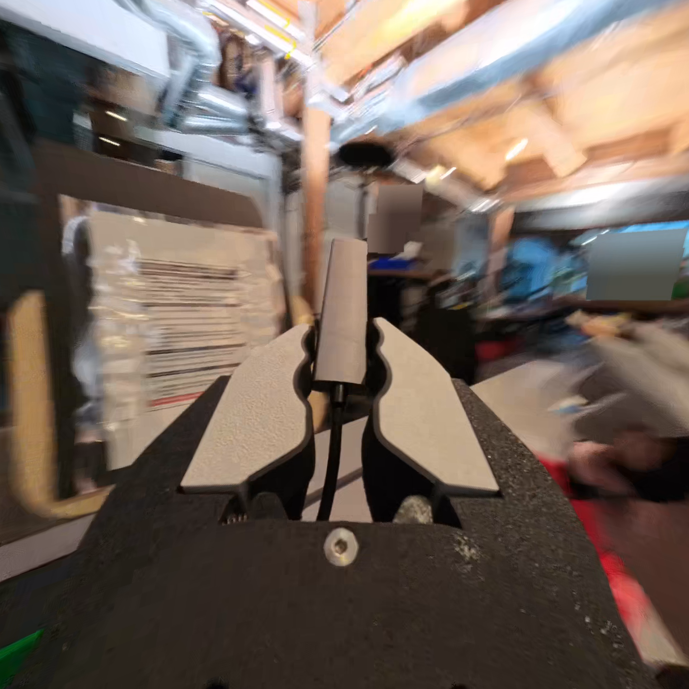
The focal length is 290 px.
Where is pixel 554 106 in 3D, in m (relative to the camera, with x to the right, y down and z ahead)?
(2.619, -2.977, 3.609)

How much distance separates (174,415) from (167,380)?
42mm

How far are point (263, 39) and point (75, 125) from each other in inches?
117.15

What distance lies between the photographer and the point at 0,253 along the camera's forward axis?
3.25 m

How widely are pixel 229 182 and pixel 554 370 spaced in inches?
158.63

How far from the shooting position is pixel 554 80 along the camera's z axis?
3149 mm

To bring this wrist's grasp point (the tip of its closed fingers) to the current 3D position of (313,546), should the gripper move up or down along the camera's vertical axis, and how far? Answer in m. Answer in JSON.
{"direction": "down", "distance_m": 0.043}

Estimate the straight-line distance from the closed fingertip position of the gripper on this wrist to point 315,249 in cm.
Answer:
314.7

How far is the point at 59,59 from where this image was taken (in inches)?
99.17

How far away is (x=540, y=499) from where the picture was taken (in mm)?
61

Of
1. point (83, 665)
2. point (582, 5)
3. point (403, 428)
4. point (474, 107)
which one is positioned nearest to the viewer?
point (83, 665)

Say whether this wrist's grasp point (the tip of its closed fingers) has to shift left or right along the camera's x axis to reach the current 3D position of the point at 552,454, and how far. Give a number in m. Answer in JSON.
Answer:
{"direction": "right", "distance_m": 0.538}

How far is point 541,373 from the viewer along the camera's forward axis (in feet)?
4.97

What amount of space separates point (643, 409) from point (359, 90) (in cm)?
347.3

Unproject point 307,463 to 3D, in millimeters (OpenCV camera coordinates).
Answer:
(-9, 29, 72)

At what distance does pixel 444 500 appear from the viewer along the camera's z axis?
0.06 metres

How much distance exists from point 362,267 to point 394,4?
295.7 cm

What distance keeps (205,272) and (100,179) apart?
0.17 metres

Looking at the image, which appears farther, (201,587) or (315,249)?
(315,249)

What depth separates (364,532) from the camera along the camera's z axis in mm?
52

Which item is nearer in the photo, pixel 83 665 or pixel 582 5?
pixel 83 665

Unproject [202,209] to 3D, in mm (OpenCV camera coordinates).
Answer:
(-216, -206, 441)

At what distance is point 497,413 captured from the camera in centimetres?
98.4

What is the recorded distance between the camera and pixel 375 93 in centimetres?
243.8

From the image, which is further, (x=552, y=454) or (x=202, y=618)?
(x=552, y=454)

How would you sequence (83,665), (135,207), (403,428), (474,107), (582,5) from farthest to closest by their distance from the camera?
(474,107), (582,5), (135,207), (403,428), (83,665)

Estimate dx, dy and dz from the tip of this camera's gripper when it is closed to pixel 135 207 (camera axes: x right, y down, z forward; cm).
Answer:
(-26.4, -16.4, 22.2)
